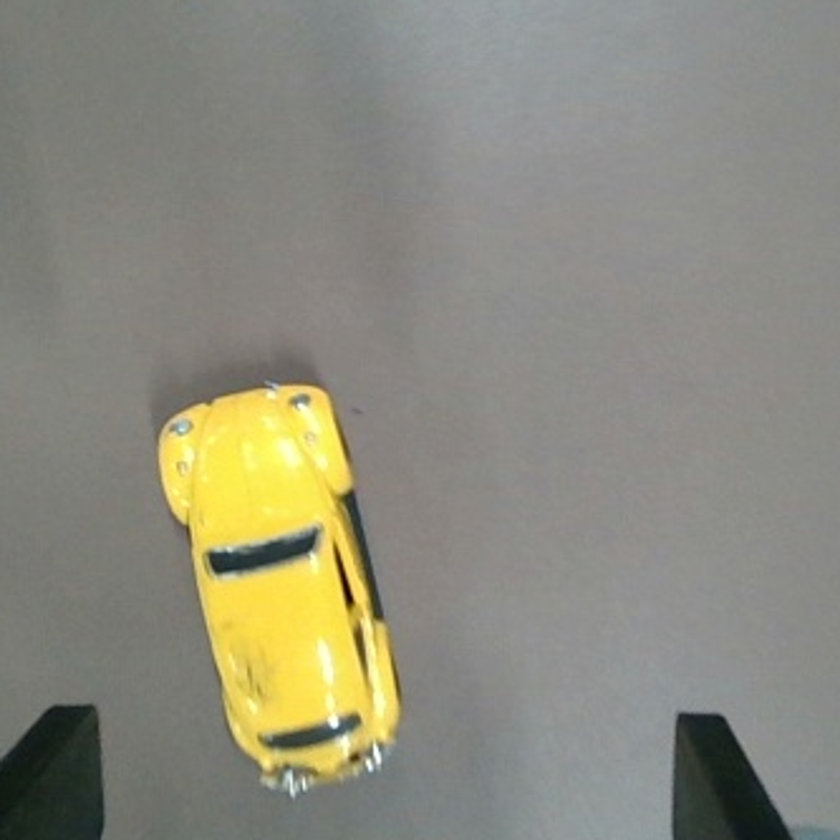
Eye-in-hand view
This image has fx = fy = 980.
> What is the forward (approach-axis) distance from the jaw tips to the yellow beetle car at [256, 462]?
Around 8.1 centimeters
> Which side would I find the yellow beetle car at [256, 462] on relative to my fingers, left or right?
Left
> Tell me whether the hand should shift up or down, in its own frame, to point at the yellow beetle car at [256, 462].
Up
